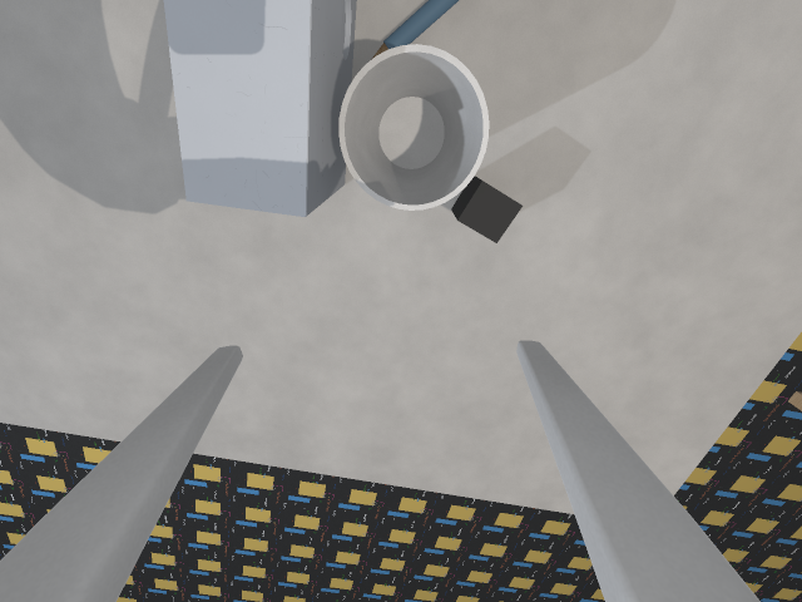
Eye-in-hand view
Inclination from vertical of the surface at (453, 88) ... 8°
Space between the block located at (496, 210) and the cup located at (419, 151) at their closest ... 23 mm
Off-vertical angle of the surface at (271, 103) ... 90°
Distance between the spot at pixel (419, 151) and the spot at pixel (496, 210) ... 75 mm
